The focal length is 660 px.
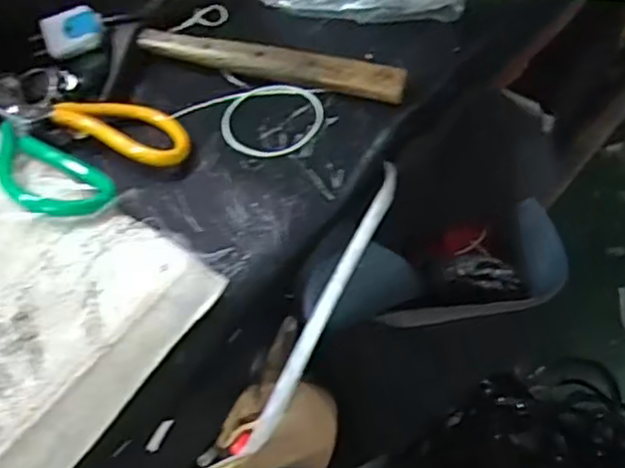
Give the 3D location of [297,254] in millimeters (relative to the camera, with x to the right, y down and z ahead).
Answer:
(-9, 13, 418)

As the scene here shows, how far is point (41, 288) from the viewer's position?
37.4cm

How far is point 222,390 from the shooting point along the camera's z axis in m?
0.41

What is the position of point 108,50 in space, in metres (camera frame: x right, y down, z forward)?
(-0.160, -0.144, 0.521)

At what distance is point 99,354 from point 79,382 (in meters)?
0.02

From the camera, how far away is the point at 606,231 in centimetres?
123.5

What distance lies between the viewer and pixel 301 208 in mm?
430

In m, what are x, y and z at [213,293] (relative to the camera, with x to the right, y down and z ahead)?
(-0.057, 0.034, 0.382)

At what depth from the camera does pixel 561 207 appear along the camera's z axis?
1203mm

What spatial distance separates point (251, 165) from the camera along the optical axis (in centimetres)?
45.7

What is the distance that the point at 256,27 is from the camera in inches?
22.00

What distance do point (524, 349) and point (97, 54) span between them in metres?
0.81

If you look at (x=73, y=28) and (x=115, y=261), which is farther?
(x=73, y=28)

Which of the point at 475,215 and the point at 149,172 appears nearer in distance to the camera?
the point at 149,172

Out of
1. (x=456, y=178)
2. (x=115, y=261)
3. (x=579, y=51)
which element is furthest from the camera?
(x=579, y=51)

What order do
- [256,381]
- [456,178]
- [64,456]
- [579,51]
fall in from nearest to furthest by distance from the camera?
[64,456] < [256,381] < [456,178] < [579,51]

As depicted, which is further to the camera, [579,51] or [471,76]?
[579,51]

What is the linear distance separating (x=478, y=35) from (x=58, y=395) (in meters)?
0.41

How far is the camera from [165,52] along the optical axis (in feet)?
1.67

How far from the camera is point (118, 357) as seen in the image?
0.35 meters

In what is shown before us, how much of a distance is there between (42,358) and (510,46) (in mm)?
438

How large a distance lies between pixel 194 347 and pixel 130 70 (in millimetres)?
246

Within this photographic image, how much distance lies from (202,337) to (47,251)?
104mm
